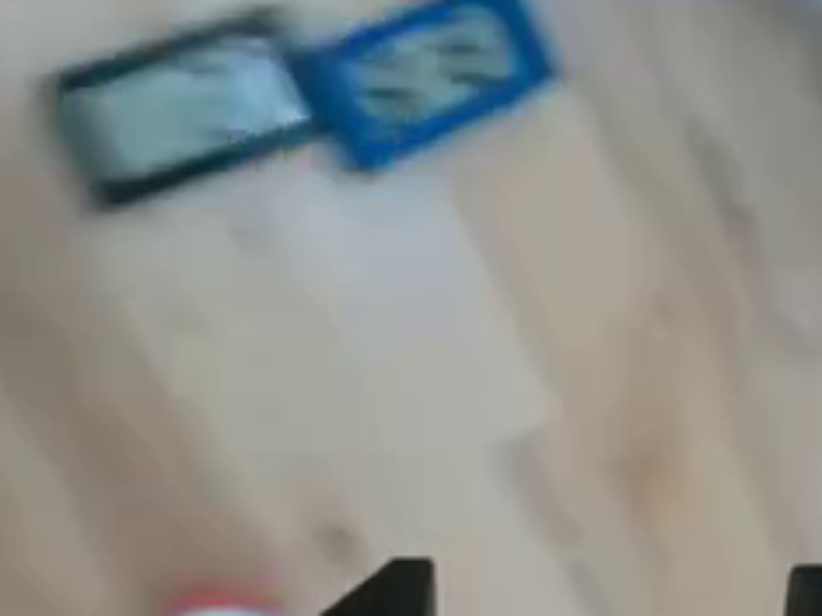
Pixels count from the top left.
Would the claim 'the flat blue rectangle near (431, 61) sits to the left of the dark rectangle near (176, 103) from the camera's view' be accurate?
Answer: no
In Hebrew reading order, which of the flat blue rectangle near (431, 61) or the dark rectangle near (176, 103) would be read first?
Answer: the flat blue rectangle
